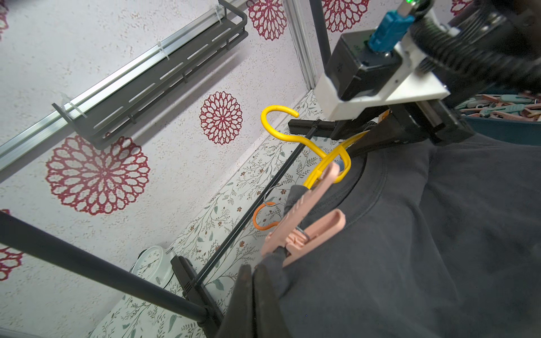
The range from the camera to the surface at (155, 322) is 44cm.
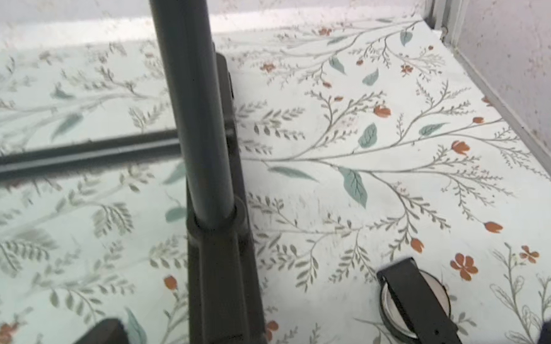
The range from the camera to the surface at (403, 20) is 48cm.
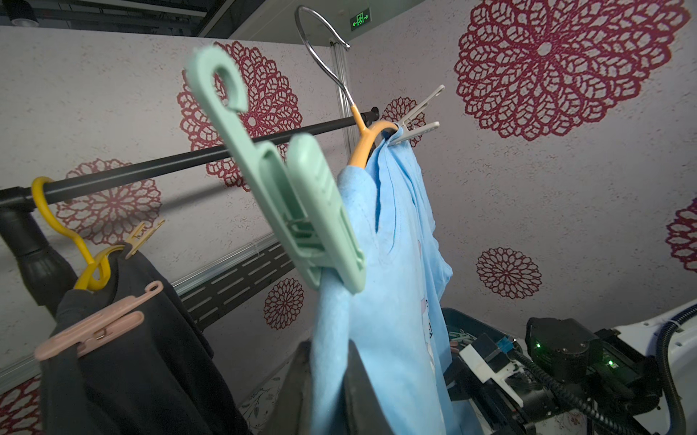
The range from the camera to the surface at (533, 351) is 31cm.
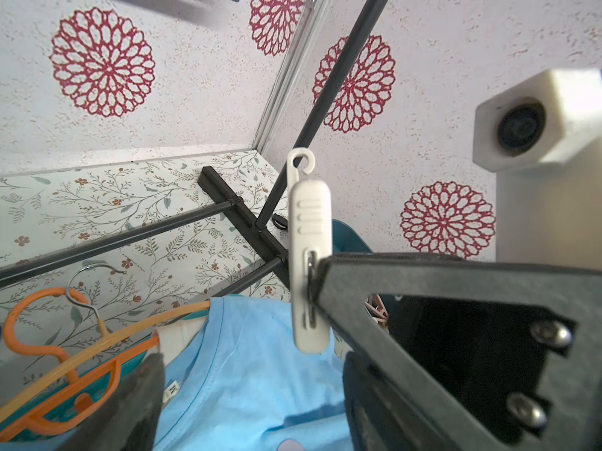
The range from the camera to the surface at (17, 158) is 36cm.
